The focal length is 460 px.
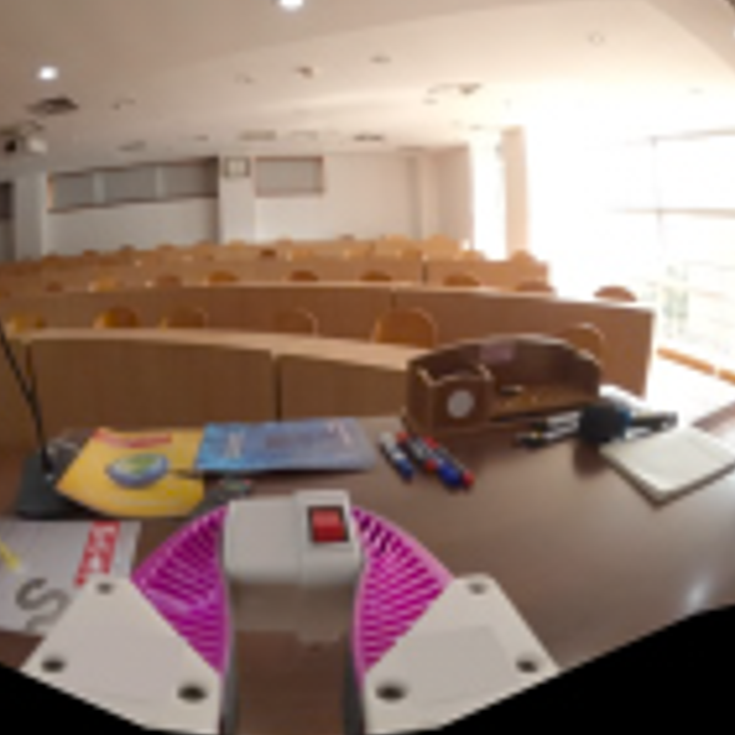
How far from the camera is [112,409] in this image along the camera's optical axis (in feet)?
7.65

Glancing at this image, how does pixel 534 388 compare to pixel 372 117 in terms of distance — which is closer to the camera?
pixel 534 388

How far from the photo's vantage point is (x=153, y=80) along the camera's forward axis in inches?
98.35

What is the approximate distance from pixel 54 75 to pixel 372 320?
2.75m

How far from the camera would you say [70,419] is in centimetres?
240.0

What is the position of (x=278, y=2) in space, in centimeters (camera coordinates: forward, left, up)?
(160.6, 34.1, 171.0)

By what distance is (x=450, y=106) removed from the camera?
13.135 feet

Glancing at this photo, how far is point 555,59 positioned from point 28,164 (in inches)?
249.69

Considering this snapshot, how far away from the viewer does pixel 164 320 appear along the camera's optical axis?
3.02 m

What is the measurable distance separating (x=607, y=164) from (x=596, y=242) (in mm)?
1015

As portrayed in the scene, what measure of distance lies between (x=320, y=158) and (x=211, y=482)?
23.381 feet

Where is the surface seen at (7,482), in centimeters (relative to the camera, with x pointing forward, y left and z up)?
(196.4, 202.4, -72.7)

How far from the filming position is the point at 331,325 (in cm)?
323.1

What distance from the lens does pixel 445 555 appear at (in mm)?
486

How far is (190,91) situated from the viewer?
2928mm

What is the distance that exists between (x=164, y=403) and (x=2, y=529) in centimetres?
193.0

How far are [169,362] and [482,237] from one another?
5467 millimetres

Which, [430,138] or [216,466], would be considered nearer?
[216,466]

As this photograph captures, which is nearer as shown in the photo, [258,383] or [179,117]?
[258,383]

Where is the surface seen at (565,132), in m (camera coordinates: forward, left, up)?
(4.827, -2.647, 2.850)

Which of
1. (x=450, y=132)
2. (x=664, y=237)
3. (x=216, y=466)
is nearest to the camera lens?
(x=216, y=466)

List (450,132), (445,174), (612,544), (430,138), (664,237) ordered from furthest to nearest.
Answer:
1. (445,174)
2. (430,138)
3. (450,132)
4. (664,237)
5. (612,544)

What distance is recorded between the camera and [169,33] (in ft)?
5.81
